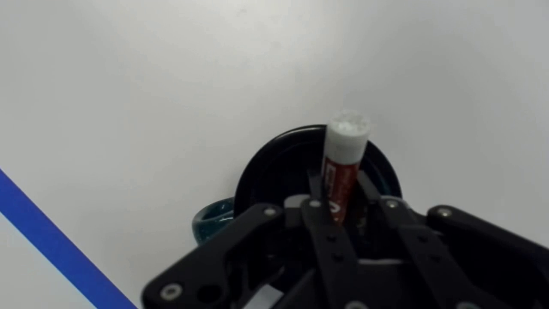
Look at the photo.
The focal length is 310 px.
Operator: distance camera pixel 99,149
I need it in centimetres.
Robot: 26.0 centimetres
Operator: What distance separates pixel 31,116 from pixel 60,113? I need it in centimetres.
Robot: 2.2 centimetres
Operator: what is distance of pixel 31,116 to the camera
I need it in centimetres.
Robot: 25.5 centimetres
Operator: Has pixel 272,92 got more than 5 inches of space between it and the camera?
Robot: yes
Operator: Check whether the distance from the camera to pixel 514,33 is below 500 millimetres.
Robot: yes
